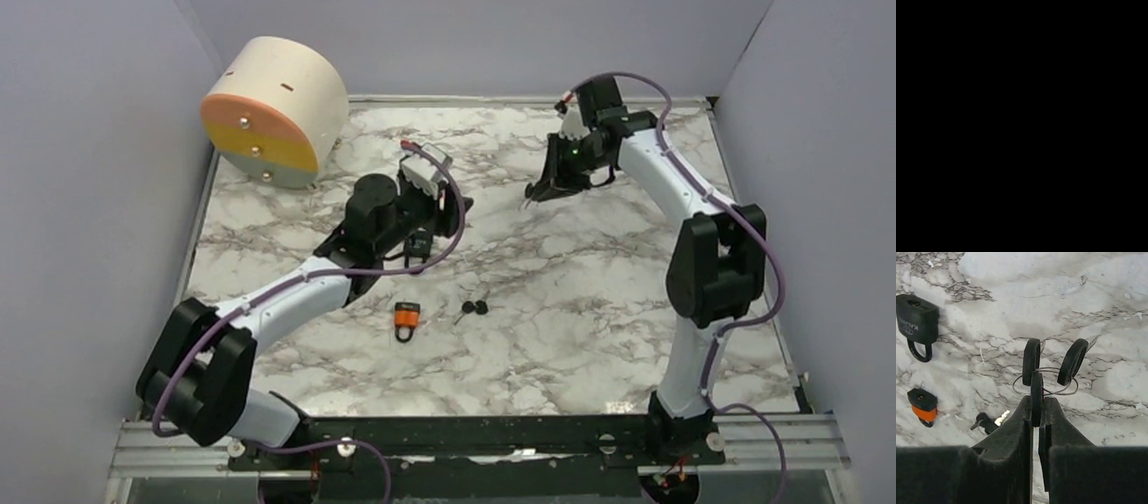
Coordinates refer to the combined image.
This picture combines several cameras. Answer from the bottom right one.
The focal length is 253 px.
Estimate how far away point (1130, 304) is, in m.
0.216
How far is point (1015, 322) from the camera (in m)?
0.273
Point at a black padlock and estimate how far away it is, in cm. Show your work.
Pixel: (914, 320)
Edge pixels: (912, 294), (929, 360)
Span in the image = √((929 - 912)² + (360 - 294)²) = 68 px
Physical span ≈ 8.8 cm
Depth = focal length × physical span / span in the image = 253 × 8.8 / 68 = 32.7 cm
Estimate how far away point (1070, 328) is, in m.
0.248
